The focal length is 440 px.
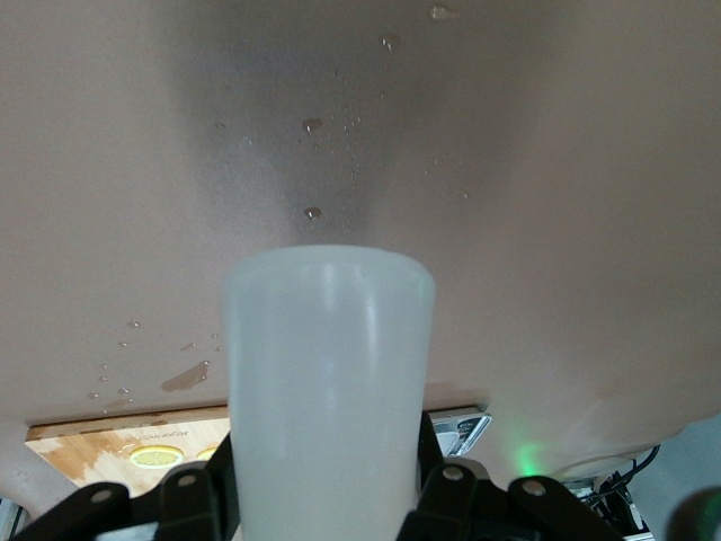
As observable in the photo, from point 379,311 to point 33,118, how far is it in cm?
22.1

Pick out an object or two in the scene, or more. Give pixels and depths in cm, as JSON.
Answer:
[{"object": "bottle", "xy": [326, 362], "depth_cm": 11.8}]

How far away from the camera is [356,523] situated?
11.8 cm

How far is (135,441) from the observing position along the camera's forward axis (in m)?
0.48

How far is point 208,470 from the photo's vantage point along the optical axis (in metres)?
0.12

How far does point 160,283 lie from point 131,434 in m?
0.24

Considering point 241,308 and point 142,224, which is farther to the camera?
point 142,224

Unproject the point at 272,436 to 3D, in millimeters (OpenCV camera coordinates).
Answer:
(-25, 46, 121)

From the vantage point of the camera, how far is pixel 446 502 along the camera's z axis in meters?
0.10

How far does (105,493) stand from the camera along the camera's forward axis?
0.10 metres

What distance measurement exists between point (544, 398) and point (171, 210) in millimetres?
578

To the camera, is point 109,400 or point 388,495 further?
point 109,400

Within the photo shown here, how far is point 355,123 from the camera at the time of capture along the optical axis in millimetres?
257

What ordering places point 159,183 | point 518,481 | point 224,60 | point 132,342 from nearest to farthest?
1. point 518,481
2. point 224,60
3. point 159,183
4. point 132,342

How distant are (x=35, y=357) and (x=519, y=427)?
0.67 meters

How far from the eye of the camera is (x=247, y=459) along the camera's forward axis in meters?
0.12

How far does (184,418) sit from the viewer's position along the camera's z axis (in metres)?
0.47

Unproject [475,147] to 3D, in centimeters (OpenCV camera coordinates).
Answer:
(7.4, -8.2, 28.4)
